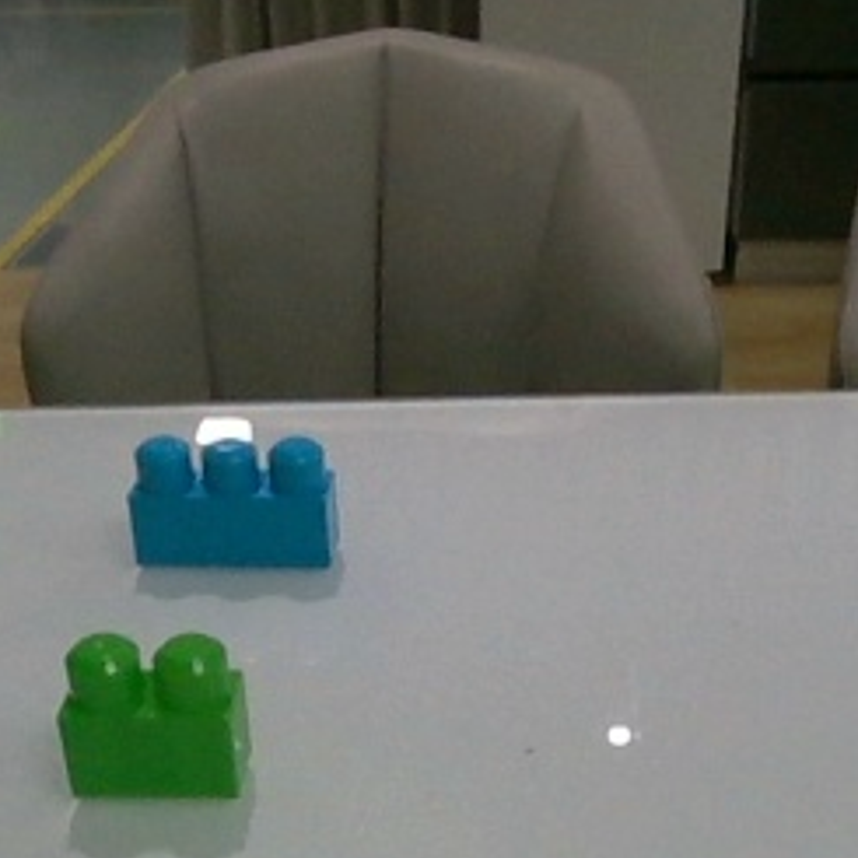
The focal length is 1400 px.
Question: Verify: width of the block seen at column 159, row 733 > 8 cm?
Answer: No

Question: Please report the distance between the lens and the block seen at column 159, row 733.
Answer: That's 51.0 cm.

